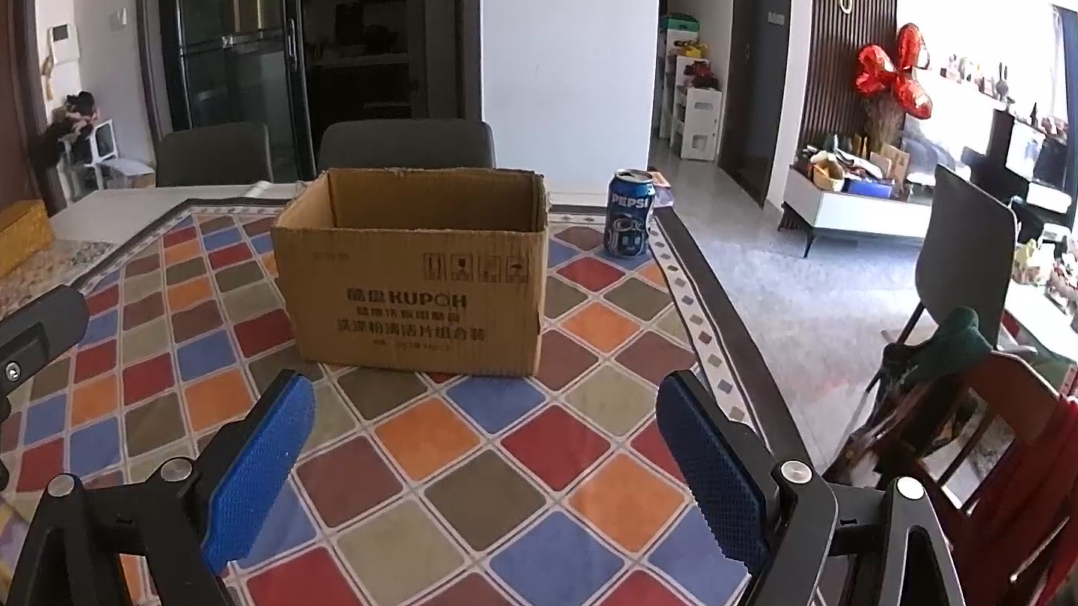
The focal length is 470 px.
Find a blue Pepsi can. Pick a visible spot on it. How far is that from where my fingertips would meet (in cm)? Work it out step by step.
Where the fingertips would meet: at (489, 368), depth ≈ 12.9 cm
Blue Pepsi can: at (631, 189), depth ≈ 56.7 cm
Forward = object depth − fingertip depth = 56.7 − 12.9 = 43.8 cm
Right of the fingertips ≈ 18.3 cm
Down from the fingertips ≈ -10.2 cm
Total distance = √(forward² + right² + down²) = √(43.8² + 18.3² + (-10.2)²) = 48.6 cm
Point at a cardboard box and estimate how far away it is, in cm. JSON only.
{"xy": [410, 270], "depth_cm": 36.3}
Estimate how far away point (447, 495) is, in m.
0.301
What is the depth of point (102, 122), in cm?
163.7
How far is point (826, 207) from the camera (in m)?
1.863
